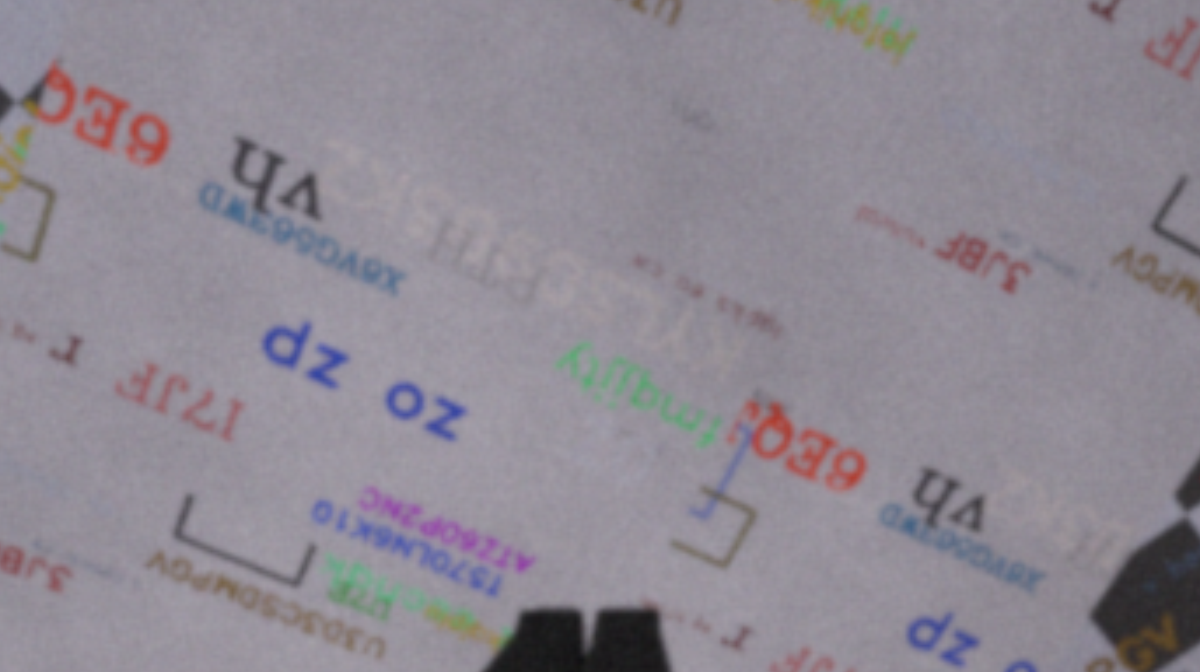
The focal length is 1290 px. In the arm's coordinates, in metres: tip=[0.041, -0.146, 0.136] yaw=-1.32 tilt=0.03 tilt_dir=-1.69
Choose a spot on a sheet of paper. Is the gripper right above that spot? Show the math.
Sheet of paper: at (690, 211)
Going straight down, the gripper lands at: (636, 331)
Gap right in the picture ≈ 0.011 m
Gap up in the picture ≈ 0.021 m
Picture right, in the arm's axes = (cos(yaw), sin(yaw)) = (cos(-1.32), sin(-1.32)) = (0.248, -0.969)
Picture up, in the arm's axes = (-sin(yaw), cos(yaw)) = (0.969, 0.248)
Move = gap right × picture right + gap up × picture up = 0.011 × (0.248, -0.969) + 0.021 × (0.969, 0.248) = (0.023, -0.005) m
Target = tip + move = (0.041, -0.146) + (0.023, -0.005) = (0.064, -0.151) m
Distance to move = √(0.023² + (-0.005)²) = 0.024 m
Lined up (within 0.02 m)? 0.024 ≥ 0.02, so no
